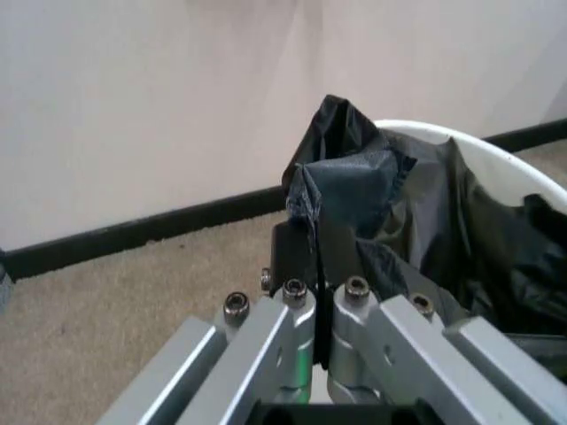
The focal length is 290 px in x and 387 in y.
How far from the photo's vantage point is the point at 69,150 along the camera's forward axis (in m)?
0.512

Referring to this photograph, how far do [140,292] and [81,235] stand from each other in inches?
6.52

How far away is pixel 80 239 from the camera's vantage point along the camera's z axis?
594mm

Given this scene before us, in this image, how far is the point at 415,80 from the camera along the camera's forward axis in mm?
632

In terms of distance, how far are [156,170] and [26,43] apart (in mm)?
234

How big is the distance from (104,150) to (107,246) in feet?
0.562

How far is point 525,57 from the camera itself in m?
0.679

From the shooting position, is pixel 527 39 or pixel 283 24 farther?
pixel 527 39

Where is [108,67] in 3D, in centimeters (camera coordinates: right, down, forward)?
(-28.8, -18.2, 47.1)

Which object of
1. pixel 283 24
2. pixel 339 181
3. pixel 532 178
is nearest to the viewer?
pixel 339 181

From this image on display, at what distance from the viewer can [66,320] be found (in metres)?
0.530

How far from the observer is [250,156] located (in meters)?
0.615

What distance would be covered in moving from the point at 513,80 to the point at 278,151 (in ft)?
1.966

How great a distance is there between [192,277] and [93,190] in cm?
23.1

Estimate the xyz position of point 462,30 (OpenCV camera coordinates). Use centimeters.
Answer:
(38.2, -29.3, 60.5)

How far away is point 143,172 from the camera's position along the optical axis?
569 mm

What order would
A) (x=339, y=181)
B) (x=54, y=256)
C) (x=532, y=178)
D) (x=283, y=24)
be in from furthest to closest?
1. (x=54, y=256)
2. (x=283, y=24)
3. (x=532, y=178)
4. (x=339, y=181)

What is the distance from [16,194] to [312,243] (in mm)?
651

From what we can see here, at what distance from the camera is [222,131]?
22.58 inches

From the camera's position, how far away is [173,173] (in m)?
0.587

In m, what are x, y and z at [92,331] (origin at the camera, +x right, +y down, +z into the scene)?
(-0.343, 0.159, 0.514)

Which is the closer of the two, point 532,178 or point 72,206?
point 532,178
